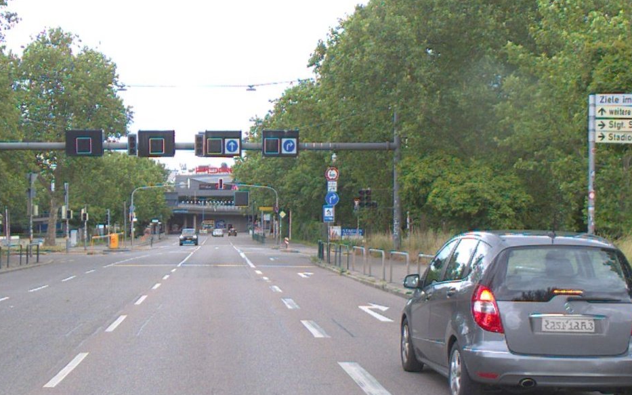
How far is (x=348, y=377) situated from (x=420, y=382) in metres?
0.82

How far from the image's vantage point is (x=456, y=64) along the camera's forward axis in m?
51.4

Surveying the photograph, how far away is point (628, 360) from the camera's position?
9030mm

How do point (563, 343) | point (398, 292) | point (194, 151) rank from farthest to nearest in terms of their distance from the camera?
point (194, 151)
point (398, 292)
point (563, 343)

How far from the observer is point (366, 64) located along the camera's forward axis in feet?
151

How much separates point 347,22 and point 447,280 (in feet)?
133

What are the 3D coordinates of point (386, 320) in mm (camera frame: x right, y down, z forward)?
(1205, 2010, 18905)

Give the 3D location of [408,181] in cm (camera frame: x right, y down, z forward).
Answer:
(380, -64, 4562)

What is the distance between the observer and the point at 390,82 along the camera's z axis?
4773cm

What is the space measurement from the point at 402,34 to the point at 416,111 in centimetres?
308

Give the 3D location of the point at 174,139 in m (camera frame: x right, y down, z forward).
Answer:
(-6.98, -2.70, 53.68)

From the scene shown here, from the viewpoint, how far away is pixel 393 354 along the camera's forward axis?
45.4 ft

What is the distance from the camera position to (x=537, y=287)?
9.24 metres

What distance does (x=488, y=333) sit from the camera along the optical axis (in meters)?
9.09

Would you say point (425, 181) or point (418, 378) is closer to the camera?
point (418, 378)

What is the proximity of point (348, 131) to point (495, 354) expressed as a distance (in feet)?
164

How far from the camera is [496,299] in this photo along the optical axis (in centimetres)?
930

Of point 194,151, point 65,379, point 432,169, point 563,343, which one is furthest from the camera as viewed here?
point 194,151

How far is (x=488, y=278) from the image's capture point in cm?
928

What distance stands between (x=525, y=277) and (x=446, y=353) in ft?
6.06

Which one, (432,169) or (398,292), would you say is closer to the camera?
(398,292)

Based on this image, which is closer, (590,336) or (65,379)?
(590,336)

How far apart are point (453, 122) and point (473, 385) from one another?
137 feet
